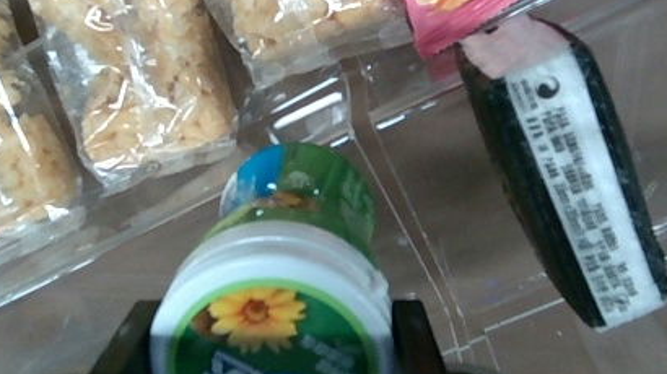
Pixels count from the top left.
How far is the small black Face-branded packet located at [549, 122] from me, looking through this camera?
14.9 cm.
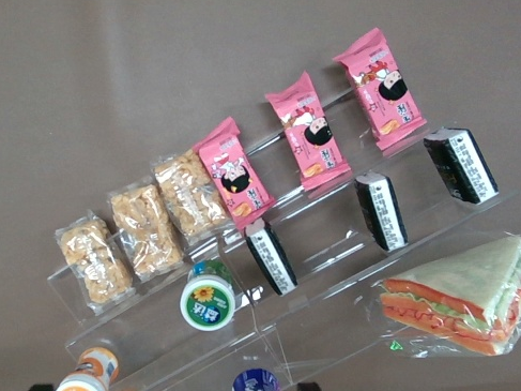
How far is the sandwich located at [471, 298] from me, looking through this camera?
32.8 cm.
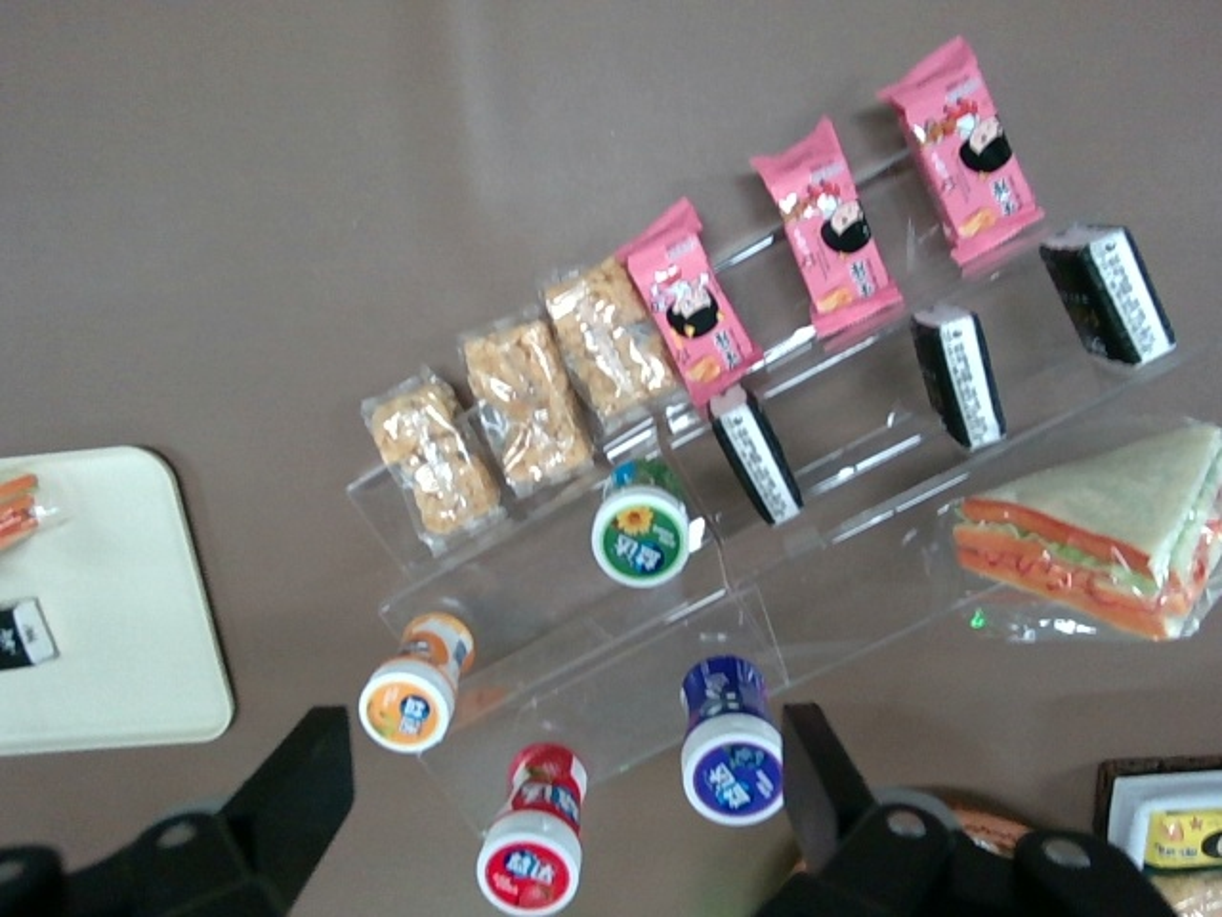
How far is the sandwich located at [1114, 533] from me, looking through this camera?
32.7 cm.
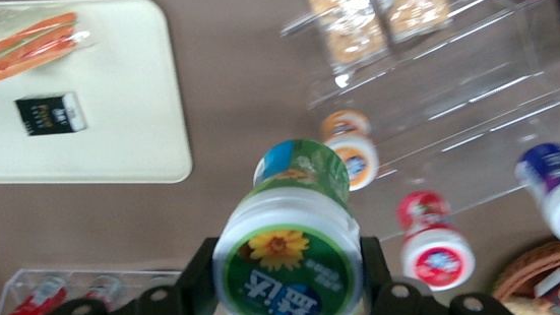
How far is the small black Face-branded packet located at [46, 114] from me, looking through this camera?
52.7 cm.
